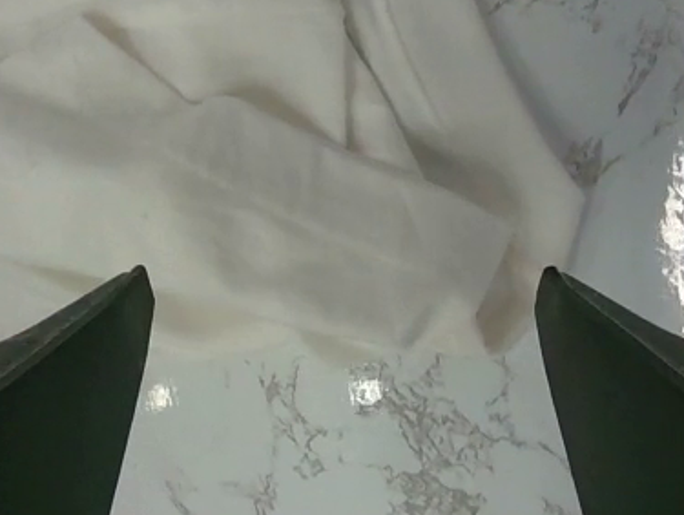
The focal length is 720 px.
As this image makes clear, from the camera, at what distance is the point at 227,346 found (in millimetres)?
268

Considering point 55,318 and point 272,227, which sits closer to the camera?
point 55,318

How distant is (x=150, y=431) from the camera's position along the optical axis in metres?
0.291

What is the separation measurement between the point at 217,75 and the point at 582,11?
11.8 cm

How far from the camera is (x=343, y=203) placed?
9.28 inches

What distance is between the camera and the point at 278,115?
23.4 cm

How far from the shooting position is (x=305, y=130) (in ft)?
0.764

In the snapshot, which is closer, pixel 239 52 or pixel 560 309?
pixel 560 309

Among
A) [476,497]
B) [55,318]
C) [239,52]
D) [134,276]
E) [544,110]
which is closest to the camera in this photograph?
[55,318]

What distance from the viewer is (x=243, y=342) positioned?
26.5cm

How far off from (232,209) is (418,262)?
68 millimetres

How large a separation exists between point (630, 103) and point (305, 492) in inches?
7.08

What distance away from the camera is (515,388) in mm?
237

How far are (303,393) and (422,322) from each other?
54 mm

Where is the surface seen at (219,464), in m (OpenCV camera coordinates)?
(-0.047, 0.080, 0.285)

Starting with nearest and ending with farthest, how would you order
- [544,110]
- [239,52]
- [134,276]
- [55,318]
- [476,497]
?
[55,318]
[134,276]
[544,110]
[239,52]
[476,497]

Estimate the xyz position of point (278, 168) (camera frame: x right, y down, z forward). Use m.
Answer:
(-0.021, -0.030, 0.240)

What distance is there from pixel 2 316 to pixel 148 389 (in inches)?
2.82

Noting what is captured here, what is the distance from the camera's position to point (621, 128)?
20.2cm

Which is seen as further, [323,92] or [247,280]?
[247,280]

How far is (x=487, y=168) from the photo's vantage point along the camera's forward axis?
21.7 centimetres

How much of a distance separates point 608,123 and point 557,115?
0.048ft

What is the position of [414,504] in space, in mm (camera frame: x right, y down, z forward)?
(26, 87, 262)
